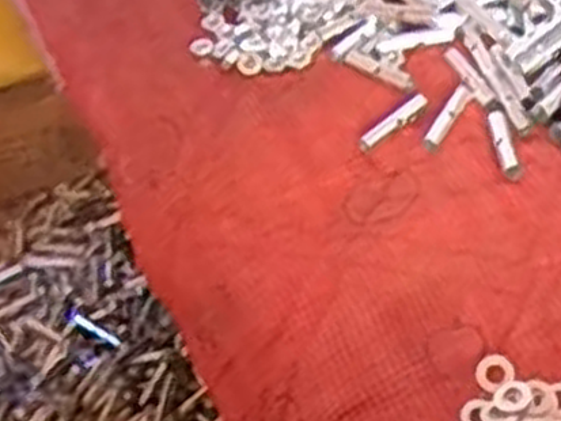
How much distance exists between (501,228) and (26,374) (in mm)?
520

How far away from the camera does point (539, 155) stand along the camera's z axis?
49.1 centimetres

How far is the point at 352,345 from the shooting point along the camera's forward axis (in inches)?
17.19

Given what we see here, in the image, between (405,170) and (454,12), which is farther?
(454,12)

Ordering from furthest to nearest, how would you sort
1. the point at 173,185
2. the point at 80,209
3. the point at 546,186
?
the point at 80,209 → the point at 173,185 → the point at 546,186

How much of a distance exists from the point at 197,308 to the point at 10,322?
1.395 ft

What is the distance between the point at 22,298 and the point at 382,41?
1.568 feet

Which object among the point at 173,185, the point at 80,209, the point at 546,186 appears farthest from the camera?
the point at 80,209

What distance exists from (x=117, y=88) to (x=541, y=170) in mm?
239

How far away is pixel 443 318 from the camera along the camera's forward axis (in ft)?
1.416

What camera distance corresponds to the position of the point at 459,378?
1.364 feet

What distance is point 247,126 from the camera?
1.791 ft

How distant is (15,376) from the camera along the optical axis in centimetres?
86.5

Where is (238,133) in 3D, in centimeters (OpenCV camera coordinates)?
(-2.1, -4.0, 54.5)

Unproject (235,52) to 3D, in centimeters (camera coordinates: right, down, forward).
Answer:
(-2.4, -8.8, 57.6)

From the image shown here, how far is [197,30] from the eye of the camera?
0.592 meters

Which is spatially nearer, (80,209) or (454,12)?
(454,12)

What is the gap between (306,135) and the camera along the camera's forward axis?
531mm

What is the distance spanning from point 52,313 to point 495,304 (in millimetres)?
536

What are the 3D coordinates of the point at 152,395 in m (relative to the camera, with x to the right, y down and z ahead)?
(-0.104, 0.155, 0.868)

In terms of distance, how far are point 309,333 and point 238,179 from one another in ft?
0.338

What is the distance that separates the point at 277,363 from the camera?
454mm
